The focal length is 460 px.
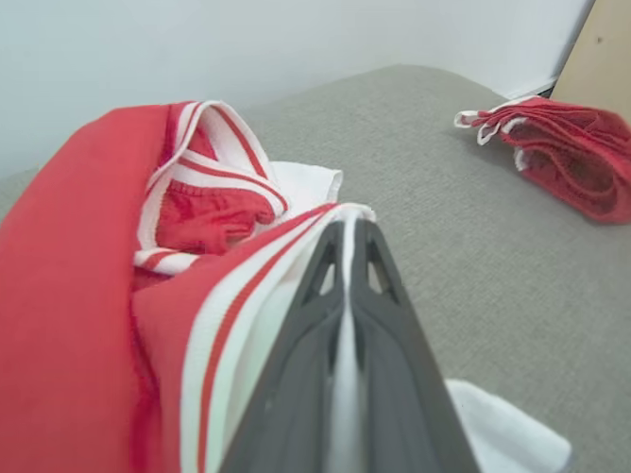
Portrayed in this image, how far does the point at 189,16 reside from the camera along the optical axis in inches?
17.71

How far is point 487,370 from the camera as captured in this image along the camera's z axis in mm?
221

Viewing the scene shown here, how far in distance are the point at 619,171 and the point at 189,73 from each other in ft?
1.348

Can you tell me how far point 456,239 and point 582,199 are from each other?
0.127 meters

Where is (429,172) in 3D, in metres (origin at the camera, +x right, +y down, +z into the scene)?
(0.086, -0.049, 0.340)

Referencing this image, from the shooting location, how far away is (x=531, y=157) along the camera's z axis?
1.155 feet

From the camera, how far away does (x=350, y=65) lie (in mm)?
645

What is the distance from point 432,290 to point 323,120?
19.4cm

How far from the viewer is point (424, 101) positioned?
17.28 inches

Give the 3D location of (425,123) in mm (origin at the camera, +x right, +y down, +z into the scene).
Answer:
(98, -102, 400)

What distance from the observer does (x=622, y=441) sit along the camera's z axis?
209 millimetres

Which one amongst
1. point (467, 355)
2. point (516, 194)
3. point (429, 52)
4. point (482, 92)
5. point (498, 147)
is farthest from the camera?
point (429, 52)

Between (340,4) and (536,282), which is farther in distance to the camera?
(340,4)

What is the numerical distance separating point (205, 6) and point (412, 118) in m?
0.239

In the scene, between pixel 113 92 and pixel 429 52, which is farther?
pixel 429 52

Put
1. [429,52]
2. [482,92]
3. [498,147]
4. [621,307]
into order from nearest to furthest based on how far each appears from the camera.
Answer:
1. [621,307]
2. [498,147]
3. [482,92]
4. [429,52]

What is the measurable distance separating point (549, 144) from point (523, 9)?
0.710 meters

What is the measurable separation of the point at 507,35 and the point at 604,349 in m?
0.839

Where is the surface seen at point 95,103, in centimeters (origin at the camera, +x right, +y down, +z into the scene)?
(-20.9, -12.8, 44.0)

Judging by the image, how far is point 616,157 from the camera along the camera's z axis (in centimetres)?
30.0

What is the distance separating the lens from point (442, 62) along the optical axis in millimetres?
800

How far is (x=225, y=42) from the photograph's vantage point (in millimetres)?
493

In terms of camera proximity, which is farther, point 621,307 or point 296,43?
point 296,43
